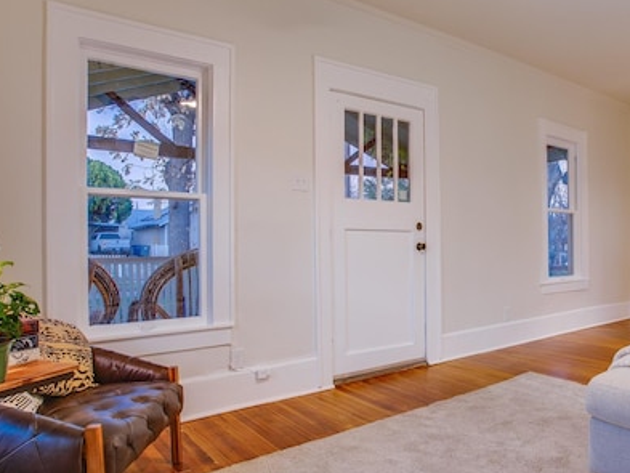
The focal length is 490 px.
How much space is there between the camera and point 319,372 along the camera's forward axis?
3324mm

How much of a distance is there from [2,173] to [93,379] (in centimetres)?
105

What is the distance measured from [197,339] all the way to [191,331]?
6 centimetres

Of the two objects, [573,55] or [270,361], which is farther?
[573,55]

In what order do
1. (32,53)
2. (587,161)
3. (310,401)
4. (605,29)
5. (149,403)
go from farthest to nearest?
(587,161)
(605,29)
(310,401)
(32,53)
(149,403)

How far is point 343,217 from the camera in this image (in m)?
3.50

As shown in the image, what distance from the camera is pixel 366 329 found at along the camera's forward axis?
3594 millimetres

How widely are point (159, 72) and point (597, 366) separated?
3.71m

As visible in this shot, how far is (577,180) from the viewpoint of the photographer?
5213 mm

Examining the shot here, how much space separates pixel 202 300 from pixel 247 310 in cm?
27

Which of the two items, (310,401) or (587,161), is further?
(587,161)

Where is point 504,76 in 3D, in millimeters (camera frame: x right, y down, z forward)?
(1809, -1530, 4440)

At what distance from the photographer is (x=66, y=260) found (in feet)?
8.45

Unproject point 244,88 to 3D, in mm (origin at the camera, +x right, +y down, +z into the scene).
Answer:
(-419, -912, 3075)

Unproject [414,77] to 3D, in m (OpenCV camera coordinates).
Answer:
(0.81, -1.27, 3.82)

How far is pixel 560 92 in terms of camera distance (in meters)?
4.95

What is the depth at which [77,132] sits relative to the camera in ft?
8.62

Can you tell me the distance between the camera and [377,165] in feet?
12.1

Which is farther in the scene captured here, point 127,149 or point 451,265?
point 451,265

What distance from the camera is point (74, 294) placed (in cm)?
260

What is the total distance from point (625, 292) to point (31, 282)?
6262mm

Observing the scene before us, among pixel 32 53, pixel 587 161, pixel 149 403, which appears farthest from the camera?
pixel 587 161

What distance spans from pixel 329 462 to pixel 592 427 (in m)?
1.14
